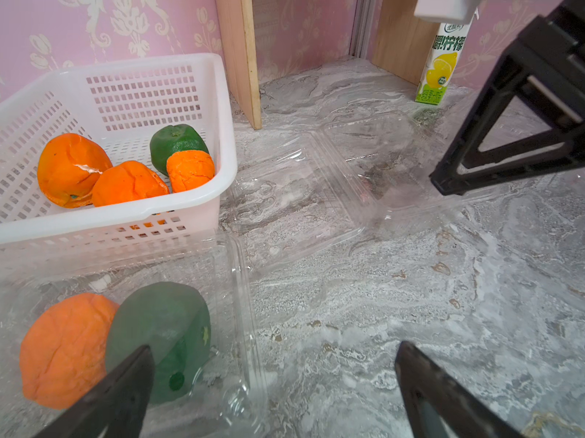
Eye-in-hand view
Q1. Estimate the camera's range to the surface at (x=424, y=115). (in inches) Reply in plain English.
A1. The camera is 18.4 inches from the surface at (x=424, y=115).

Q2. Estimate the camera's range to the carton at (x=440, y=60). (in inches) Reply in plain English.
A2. The camera is 17.6 inches from the carton at (x=440, y=60).

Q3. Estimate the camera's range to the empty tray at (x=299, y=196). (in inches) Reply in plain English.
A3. The camera is 12.7 inches from the empty tray at (x=299, y=196).

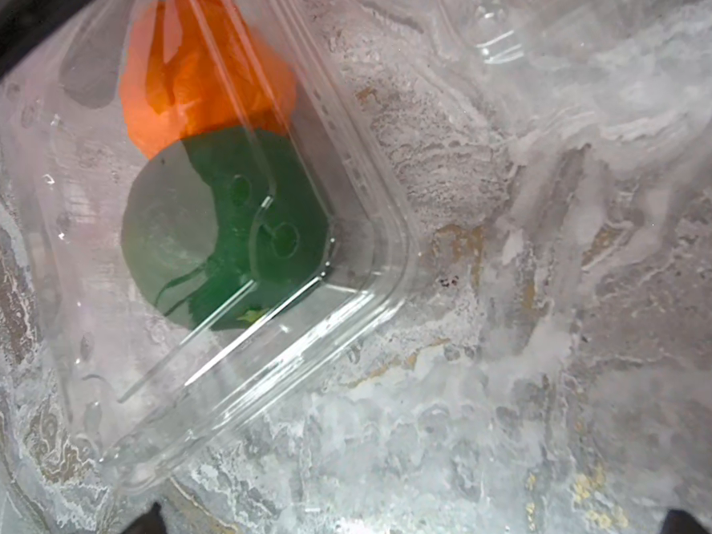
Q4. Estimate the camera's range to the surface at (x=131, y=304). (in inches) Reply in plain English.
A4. The camera is 11.4 inches from the surface at (x=131, y=304).

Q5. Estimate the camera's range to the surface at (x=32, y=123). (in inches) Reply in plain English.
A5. The camera is 14.2 inches from the surface at (x=32, y=123).

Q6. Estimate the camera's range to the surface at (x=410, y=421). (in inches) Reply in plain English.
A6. The camera is 7.7 inches from the surface at (x=410, y=421).

